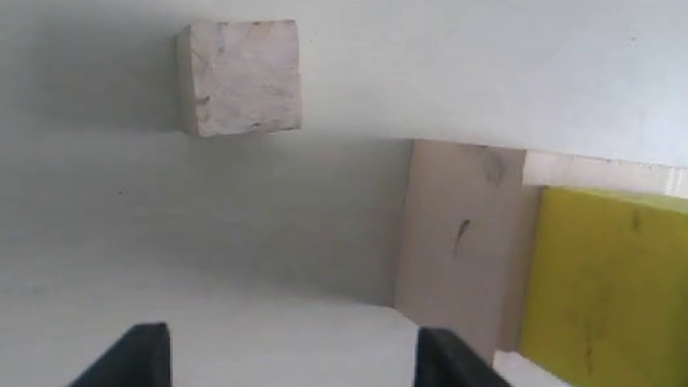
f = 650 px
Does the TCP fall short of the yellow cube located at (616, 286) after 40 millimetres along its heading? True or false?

true

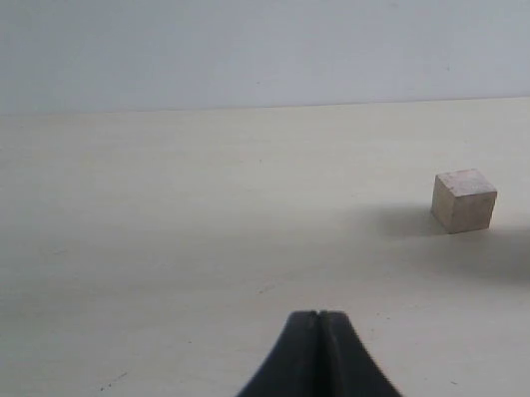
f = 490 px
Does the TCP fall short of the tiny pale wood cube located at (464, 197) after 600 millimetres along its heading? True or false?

false

